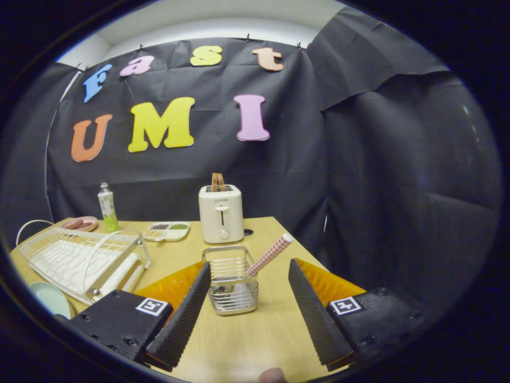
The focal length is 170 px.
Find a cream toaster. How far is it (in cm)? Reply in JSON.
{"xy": [221, 221], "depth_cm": 44.5}
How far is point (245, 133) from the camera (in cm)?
77.7
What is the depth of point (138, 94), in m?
0.60
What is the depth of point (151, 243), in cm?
42.8
